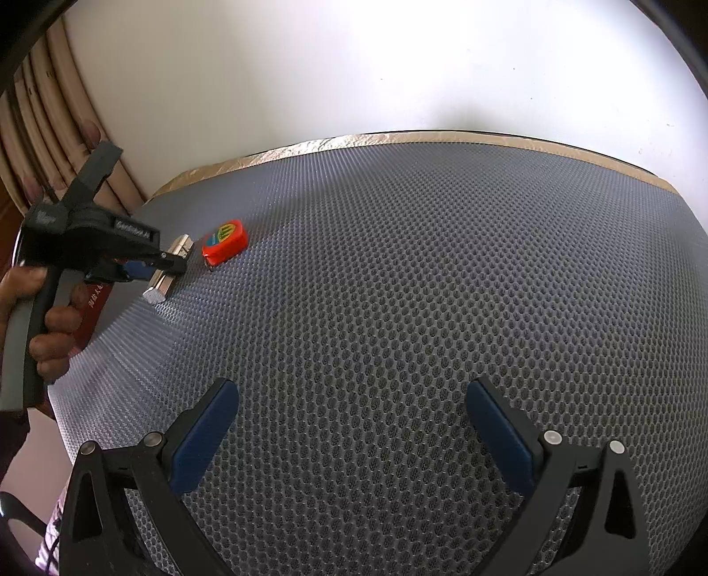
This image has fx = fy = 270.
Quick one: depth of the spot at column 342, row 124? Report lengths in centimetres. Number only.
39.1
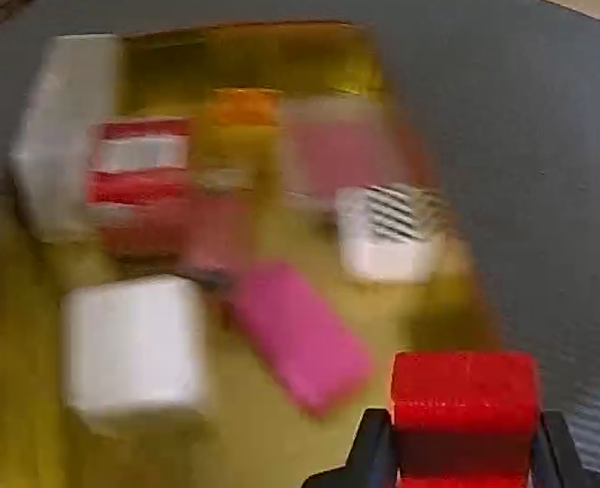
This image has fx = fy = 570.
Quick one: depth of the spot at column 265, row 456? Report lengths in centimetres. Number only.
20.3
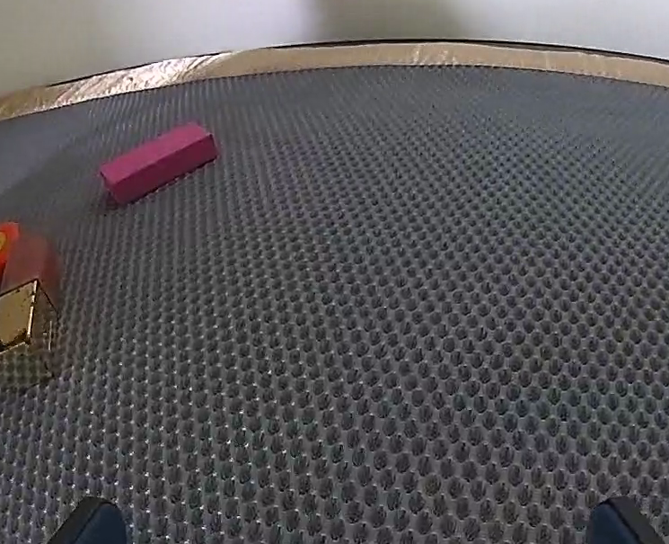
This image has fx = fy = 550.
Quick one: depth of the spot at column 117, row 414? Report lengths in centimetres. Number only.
17.9
